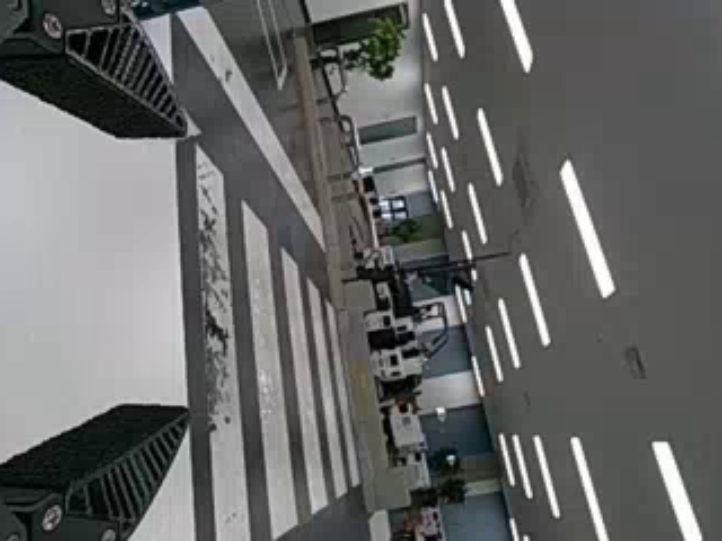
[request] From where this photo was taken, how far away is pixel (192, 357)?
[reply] I'd say 232.1 cm.
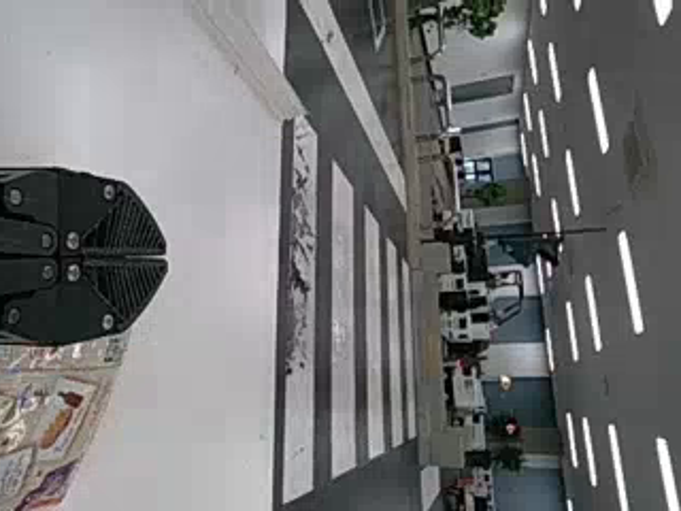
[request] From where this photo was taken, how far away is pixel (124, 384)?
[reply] I'd say 35.5 cm.
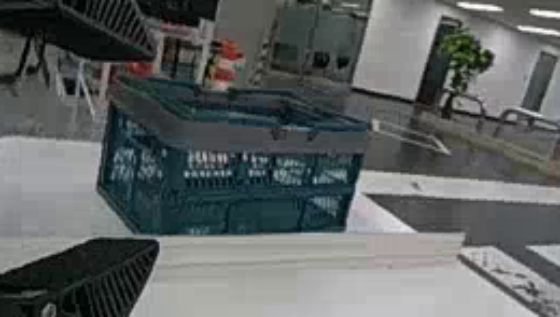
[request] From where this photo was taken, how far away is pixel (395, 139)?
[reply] I'd say 599.3 cm.
